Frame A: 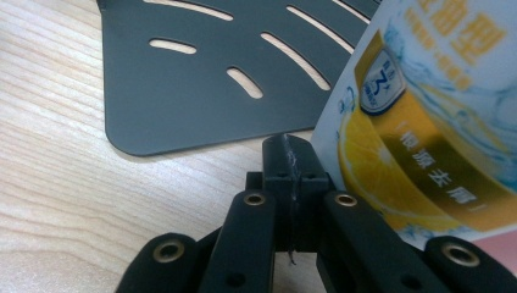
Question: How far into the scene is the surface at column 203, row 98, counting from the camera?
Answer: Roughly 13.2 cm.

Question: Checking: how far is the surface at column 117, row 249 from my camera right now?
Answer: Roughly 9.0 cm.

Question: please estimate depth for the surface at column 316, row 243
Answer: Roughly 8.1 cm.

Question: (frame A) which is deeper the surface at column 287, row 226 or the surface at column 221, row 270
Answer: The surface at column 287, row 226.

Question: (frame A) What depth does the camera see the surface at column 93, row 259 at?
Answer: Roughly 8.7 cm.

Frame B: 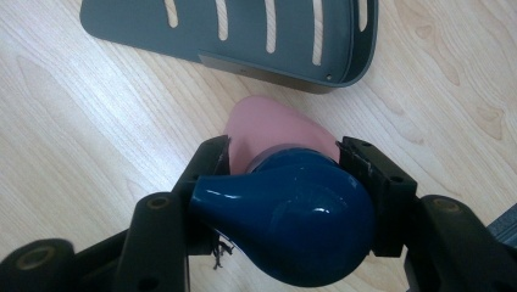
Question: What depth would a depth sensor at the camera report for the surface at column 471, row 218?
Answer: Roughly 6.4 cm.

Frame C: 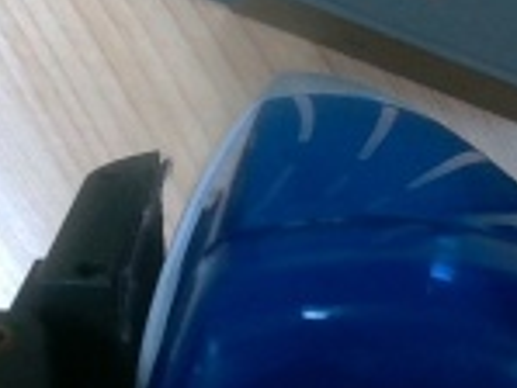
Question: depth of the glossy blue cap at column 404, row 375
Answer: Roughly 6.5 cm.

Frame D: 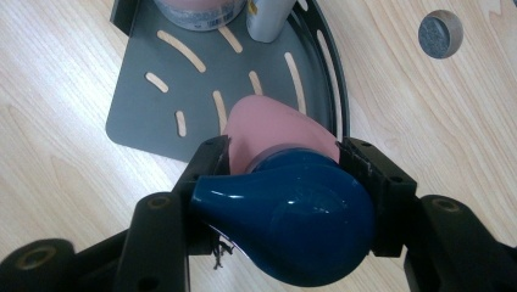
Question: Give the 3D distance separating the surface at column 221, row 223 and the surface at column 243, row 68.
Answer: Roughly 21.1 cm.

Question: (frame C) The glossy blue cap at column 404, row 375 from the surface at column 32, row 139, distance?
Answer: Roughly 16.0 cm.

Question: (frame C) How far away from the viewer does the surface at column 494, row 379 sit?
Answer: Roughly 6.5 cm.

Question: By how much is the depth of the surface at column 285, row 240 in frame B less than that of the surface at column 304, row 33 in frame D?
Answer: 18.7 cm.

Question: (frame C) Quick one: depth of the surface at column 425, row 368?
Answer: Roughly 6.5 cm.

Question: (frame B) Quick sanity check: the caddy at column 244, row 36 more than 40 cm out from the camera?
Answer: No.

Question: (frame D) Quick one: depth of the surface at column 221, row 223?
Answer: Roughly 7.3 cm.

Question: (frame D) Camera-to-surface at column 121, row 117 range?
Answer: Roughly 25.1 cm.

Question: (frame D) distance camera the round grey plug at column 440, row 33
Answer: Roughly 27.7 cm.

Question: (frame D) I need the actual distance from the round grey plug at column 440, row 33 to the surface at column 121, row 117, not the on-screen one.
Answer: Roughly 33.7 cm.

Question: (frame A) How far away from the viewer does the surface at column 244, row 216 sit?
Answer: Roughly 6.6 cm.

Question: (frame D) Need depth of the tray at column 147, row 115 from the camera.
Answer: Roughly 25.4 cm.

